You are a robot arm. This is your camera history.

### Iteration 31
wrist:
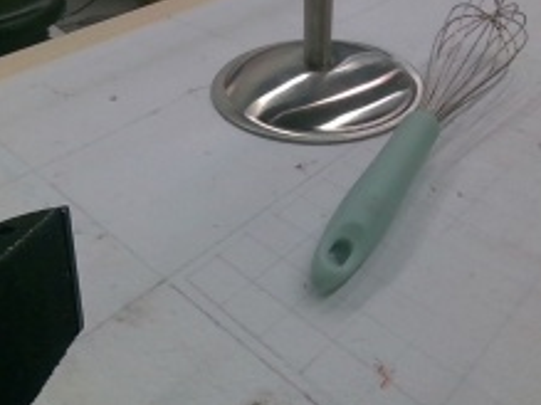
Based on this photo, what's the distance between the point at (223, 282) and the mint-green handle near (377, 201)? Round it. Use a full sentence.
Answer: The Euclidean distance from the point at (223, 282) to the mint-green handle near (377, 201) measures 8 cm.
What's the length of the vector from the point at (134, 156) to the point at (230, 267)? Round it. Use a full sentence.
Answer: The segment joining the point at (134, 156) and the point at (230, 267) has a length of 11 cm.
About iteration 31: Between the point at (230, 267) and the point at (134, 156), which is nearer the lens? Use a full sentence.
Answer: Depth-wise, of the point at (134, 156) and the point at (230, 267), the nearer is the point at (230, 267).

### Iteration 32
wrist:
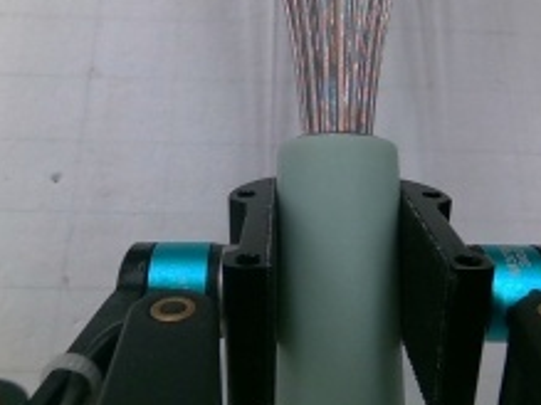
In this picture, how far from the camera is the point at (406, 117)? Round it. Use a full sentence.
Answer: The estimated depth of the point at (406, 117) from the camera is 15 cm.
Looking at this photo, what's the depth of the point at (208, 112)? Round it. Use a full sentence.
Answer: In this image, the depth of the point at (208, 112) is roughly 15 cm.

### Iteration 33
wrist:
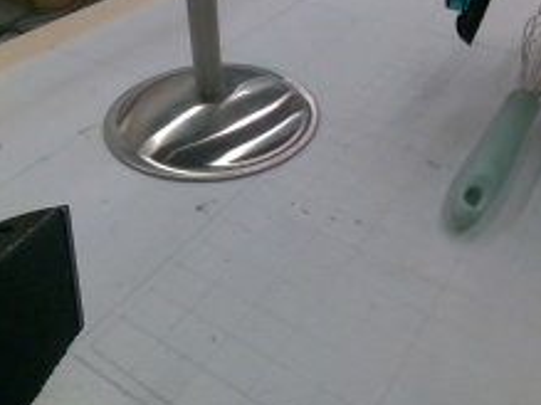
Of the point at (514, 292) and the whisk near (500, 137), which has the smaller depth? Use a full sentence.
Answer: In the depth comparison of the point at (514, 292) and the whisk near (500, 137), the closer one is the point at (514, 292).
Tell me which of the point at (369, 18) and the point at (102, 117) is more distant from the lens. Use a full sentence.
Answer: Seen from the camera, of the point at (369, 18) and the point at (102, 117) the further one is the point at (369, 18).

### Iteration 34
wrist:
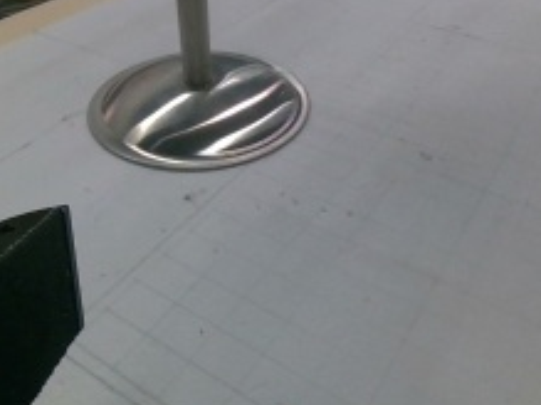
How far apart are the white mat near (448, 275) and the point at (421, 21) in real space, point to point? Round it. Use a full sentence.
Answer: distance from the white mat near (448, 275) to the point at (421, 21) is roughly 30 cm
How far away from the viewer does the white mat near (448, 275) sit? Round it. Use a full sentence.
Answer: The camera sees the white mat near (448, 275) at a depth of 26 cm.
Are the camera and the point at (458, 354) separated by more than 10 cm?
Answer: yep
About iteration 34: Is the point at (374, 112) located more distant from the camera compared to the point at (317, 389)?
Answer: yep
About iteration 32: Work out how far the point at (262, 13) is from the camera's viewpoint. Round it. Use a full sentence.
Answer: The depth at the point at (262, 13) is 16 cm.
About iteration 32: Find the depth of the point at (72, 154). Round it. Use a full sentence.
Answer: Seen from the camera, the point at (72, 154) lies at a depth of 14 cm.
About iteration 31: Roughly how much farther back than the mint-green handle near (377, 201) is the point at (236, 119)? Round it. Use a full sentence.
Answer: The depth gap between the mint-green handle near (377, 201) and the farther point at (236, 119) is 9 cm.
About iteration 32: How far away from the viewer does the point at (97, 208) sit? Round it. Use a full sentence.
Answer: The photo places the point at (97, 208) at a depth of 14 cm.
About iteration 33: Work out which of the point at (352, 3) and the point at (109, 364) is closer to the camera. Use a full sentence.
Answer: Looking at the point at (352, 3) and the point at (109, 364), the camera sits closer to the point at (109, 364).
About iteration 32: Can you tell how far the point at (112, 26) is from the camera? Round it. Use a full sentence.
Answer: The camera sees the point at (112, 26) at a depth of 16 cm.
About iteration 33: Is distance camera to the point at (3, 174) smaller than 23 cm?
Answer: nope
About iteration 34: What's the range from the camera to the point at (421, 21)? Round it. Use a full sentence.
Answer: In camera coordinates, the point at (421, 21) has a depth of 48 cm.
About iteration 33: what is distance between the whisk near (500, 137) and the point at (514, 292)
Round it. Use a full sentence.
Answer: The real-world distance between the whisk near (500, 137) and the point at (514, 292) is approximately 10 cm.
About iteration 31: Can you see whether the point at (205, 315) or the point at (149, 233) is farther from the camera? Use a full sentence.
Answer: Depth comparison of the point at (205, 315) and the point at (149, 233): the farther is the point at (149, 233).
